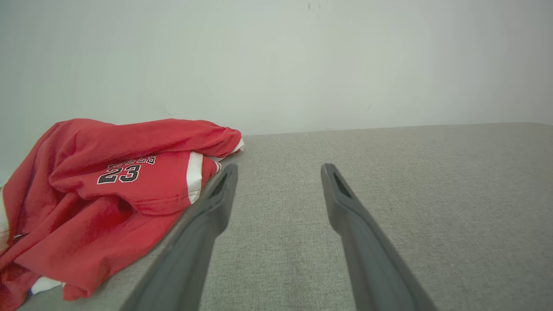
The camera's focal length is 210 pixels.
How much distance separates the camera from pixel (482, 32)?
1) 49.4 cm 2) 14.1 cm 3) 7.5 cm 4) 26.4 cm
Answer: 1) 49.4 cm
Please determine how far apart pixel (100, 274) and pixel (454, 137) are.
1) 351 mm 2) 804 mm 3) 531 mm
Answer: 3) 531 mm
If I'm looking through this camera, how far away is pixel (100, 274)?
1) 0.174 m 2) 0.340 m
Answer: 1) 0.174 m
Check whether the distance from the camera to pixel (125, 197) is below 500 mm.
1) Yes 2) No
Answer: 1) Yes
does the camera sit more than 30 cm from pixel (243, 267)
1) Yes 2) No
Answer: 2) No
